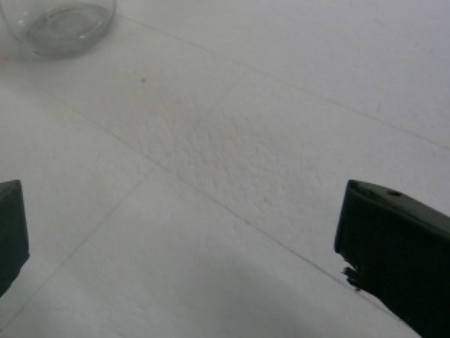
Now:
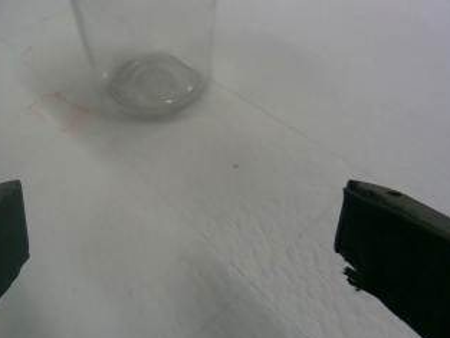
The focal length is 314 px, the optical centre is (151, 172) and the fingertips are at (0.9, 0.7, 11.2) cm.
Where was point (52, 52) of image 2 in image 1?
out of view
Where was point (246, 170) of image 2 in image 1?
[152, 82]
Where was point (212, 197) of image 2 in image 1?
[123, 108]
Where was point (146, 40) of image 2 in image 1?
out of view
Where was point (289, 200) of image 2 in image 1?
[189, 99]
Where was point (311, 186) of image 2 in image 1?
[207, 85]
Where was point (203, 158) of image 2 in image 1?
[115, 79]
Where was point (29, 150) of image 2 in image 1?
out of view
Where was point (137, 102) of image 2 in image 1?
[53, 43]
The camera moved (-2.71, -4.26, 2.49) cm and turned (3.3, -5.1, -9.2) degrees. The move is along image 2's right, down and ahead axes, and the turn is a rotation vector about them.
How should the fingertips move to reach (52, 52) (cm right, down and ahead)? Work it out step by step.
Match in image 1: out of view, so can't triangulate
Estimated depth ≈ 27.4 cm
Right of the camera = (x − centre x) × depth / focal length = (52 − 151) × 27.4 / 314 = -8.6 cm
Down from the camera = (y − centre y) × depth / focal length = (52 − 172) × 27.4 / 314 = -10.5 cm
From the fingertips = (right, down, depth) − fingertips = (-8.6, -10.5, 27.4) − (0.9, 0.7, 11.2) = (-9.5, -11.2, 16.2) cm
Would closing now pinch that exact spot? no
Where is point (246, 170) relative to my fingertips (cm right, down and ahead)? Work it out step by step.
Match in image 1: (152, 82)
Lens distortion: small
Corrected for the turn = (152, 82) rotated by (-3.3, 5.1, 9.2) degrees = (193, 104)
Shift in y = 104 − 170 = -66 px
Pixels from centre = 104 − 172 = -68 px
Depth = (focal length × move down − pixels from centre × move ahead) / shift = (314 × (-4.26) − (-68) × 2.49) / (-66) = (-1337.64 − (-169.32)) / (-66) = -1168.32 / (-66) = 17.7 cm
Right of the camera = (x − centre x) × depth / focal length = (246 − 151) × 17.7 / 314 = 5.4 cm
Down from the camera = (y − centre y) × depth / focal length = (170 − 172) × 17.7 / 314 = -0.1 cm
From the fingertips = (right, down, depth) − fingertips = (5.4, -0.1, 17.7) − (0.9, 0.7, 11.2) = (4.5, -0.8, 6.5) cm
Would closing now pinch that exact spot? no
